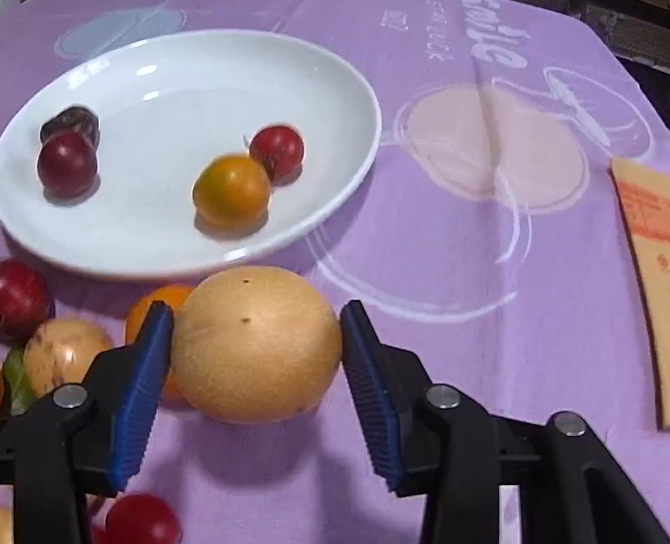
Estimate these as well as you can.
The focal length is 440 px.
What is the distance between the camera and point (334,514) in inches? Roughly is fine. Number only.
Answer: 6
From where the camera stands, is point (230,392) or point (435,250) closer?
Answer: point (230,392)
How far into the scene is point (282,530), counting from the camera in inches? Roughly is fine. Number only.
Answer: 6
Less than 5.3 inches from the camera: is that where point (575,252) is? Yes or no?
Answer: No
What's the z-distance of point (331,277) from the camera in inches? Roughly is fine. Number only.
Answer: 9
